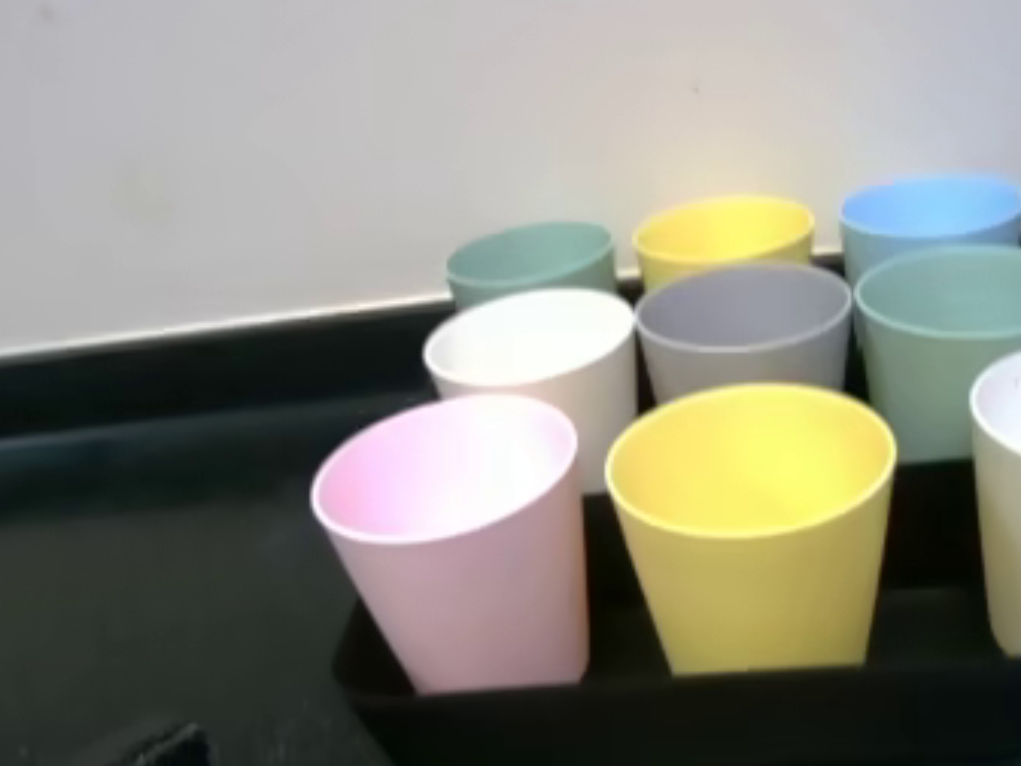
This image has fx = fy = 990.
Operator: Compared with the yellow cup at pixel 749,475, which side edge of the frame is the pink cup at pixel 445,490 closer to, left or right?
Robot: left
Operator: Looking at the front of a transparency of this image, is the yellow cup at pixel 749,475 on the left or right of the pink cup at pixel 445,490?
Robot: right
